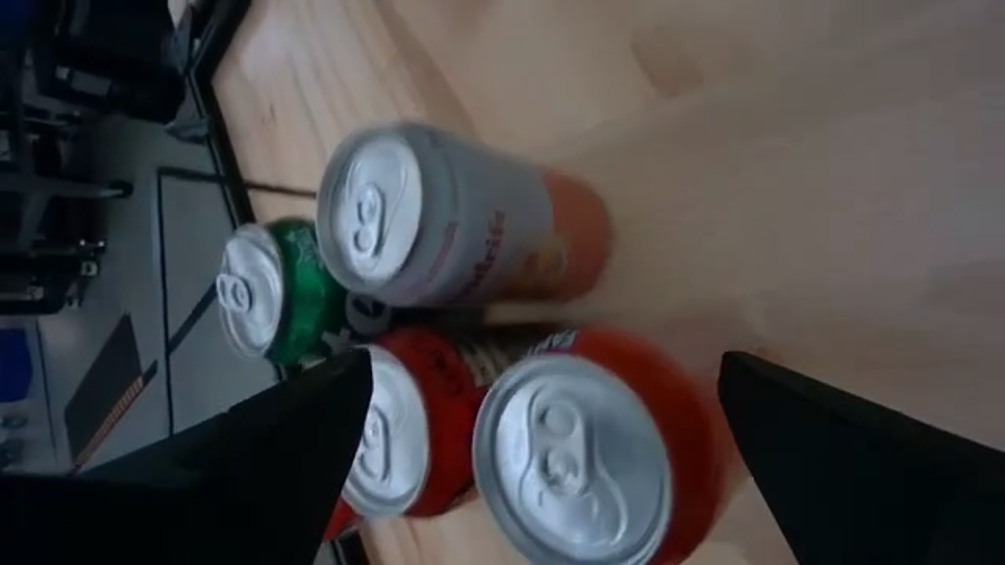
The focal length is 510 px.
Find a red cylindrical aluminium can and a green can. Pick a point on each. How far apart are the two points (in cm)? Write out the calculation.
Red cylindrical aluminium can: pixel (437, 369), depth ≈ 16.3 cm
Green can: pixel (294, 319), depth ≈ 20.8 cm
Difference across the image ≈ 6.6 cm
Depth difference = 20.8 - 16.3 = 4.5 cm
Straight-line distance = √(difference across the image² + depth difference²) = √(6.6² + 4.5²) = 8.0 cm
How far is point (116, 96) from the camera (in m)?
2.652
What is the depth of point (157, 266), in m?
2.991
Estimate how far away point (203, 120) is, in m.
0.583
